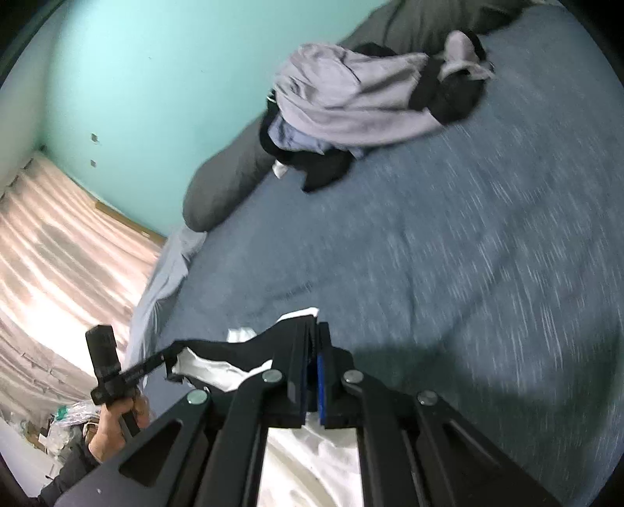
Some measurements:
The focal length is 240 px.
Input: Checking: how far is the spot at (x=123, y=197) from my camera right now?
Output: 152.3 cm.
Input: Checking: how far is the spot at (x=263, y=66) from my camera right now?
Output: 76.0 cm.
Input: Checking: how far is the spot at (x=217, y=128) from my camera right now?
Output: 103.4 cm.
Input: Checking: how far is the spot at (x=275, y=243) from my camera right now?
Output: 51.6 cm.
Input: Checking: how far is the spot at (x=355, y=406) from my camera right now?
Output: 6.9 cm.
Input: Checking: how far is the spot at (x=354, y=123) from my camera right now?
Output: 39.5 cm.
